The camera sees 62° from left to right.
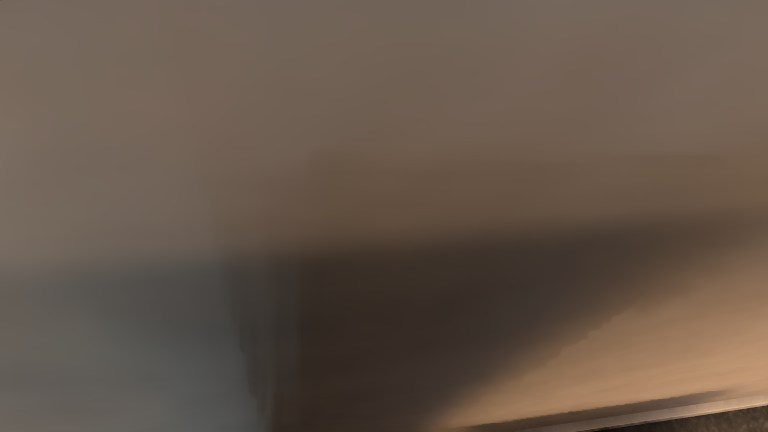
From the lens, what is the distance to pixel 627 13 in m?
0.31

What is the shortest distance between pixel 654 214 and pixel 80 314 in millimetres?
503

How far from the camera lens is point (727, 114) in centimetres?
40.9

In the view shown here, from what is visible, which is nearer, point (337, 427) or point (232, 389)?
point (232, 389)

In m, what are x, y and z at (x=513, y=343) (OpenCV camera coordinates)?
(0.185, 0.183, 0.911)

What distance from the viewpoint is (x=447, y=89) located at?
1.112 ft

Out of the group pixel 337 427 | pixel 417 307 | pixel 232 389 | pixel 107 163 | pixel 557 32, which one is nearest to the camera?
pixel 557 32

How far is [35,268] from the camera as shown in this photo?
1.502 feet

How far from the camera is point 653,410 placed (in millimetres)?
2152

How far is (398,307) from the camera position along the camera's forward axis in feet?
2.21

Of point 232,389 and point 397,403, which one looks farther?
point 397,403

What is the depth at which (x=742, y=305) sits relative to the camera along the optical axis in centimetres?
91.4

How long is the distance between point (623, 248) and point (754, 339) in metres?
0.76

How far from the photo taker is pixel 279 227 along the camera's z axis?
458 millimetres

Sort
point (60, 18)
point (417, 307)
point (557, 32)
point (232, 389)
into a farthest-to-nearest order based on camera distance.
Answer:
1. point (232, 389)
2. point (417, 307)
3. point (557, 32)
4. point (60, 18)

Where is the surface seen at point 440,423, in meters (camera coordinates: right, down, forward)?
(0.142, 0.522, 1.601)

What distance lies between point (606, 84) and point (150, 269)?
0.35 meters

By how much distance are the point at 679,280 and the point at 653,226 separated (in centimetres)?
21.3

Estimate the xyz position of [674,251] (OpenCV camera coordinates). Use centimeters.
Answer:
(29.4, 3.6, 64.5)

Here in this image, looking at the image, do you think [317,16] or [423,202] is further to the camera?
[423,202]

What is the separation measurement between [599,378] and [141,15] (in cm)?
127.4

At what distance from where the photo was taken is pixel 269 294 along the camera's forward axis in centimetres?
57.9

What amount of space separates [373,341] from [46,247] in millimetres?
434
